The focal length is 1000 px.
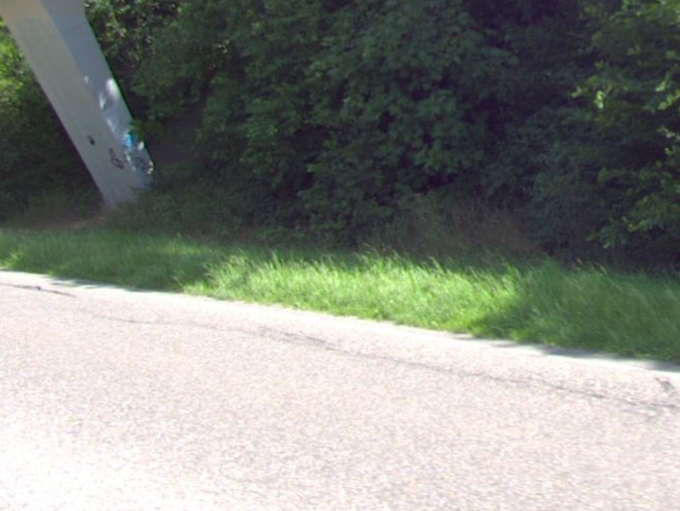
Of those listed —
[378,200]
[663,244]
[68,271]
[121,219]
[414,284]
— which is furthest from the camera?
[121,219]

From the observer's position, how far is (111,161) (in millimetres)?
21933

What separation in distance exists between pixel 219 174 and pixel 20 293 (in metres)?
8.04

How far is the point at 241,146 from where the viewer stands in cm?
1832

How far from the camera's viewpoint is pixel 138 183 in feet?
72.1

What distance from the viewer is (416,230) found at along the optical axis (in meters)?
14.6

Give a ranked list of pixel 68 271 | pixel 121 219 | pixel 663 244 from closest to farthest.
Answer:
pixel 663 244 → pixel 68 271 → pixel 121 219

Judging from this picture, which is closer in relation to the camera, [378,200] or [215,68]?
[378,200]

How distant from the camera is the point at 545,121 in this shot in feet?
45.1

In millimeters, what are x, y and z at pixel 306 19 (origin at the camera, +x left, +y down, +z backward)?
(524, -3637, -15930)

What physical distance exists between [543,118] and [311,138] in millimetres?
4313

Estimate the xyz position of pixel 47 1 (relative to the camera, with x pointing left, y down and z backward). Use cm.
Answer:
(556, -480, -2017)

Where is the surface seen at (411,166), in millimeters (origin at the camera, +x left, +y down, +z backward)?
(-1159, -1380, -16105)

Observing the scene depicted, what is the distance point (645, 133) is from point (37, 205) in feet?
54.9

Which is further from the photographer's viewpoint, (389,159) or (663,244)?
(389,159)

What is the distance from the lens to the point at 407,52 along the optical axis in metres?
13.9

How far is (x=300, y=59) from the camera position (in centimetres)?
1623

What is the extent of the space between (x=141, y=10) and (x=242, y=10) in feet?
30.4

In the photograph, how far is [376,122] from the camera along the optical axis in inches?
571

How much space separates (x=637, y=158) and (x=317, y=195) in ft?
19.9

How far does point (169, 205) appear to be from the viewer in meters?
20.1

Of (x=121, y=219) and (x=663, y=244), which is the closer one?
(x=663, y=244)

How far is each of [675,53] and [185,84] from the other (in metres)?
13.2
